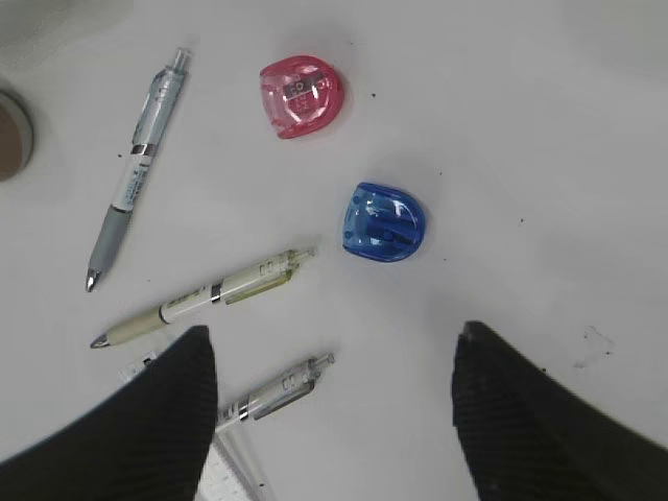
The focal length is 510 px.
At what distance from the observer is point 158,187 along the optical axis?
0.30 m

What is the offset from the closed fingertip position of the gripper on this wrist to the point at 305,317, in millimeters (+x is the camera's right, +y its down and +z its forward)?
(-16, 23, 164)

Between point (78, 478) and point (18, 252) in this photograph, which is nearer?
point (78, 478)

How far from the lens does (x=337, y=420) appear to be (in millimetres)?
288

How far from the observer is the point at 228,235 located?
290 mm

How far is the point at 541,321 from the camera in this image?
25.9 centimetres

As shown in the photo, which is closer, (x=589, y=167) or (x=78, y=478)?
(x=78, y=478)

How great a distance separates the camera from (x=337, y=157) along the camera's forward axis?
27.2 centimetres

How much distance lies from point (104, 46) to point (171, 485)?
272 millimetres

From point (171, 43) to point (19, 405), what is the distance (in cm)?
25.0

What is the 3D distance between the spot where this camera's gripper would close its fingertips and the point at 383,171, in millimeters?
159

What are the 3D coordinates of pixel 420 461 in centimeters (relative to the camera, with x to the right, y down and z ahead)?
(4.6, 12.6, 28.0)

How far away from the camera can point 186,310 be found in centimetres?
29.0

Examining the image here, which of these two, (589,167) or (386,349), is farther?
(386,349)

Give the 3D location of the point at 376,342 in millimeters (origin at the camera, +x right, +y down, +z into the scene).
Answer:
(22, 61, 278)

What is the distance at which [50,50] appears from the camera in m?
0.30

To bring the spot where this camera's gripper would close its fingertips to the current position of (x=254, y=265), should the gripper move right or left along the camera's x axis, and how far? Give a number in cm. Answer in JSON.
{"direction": "left", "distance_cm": 4.4}

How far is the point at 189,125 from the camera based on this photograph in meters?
0.29

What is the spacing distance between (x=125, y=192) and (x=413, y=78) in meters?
0.17

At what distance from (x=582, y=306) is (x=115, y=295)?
0.26m

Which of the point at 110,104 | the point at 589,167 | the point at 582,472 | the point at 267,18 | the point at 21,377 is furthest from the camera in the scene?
the point at 21,377

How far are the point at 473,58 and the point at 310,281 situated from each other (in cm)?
14.2

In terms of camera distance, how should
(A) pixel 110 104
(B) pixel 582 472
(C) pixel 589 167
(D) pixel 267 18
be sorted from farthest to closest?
(A) pixel 110 104 > (D) pixel 267 18 > (C) pixel 589 167 > (B) pixel 582 472

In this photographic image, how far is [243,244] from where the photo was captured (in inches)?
11.35

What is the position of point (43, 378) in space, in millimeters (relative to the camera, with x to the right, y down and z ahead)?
(-185, 94, 327)

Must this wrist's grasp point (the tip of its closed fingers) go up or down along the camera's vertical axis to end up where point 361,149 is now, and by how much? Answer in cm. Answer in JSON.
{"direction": "up", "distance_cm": 6.8}
